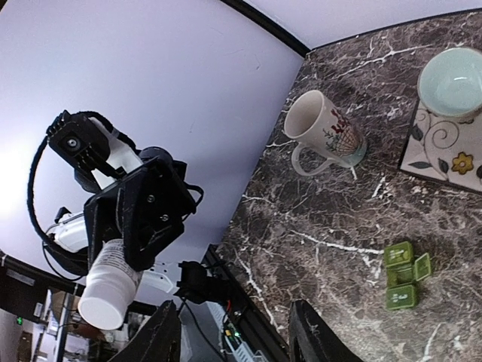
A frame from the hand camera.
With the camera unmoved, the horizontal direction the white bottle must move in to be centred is right.
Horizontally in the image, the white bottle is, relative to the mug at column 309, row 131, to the left.
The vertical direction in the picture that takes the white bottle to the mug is up.
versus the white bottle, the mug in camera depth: farther
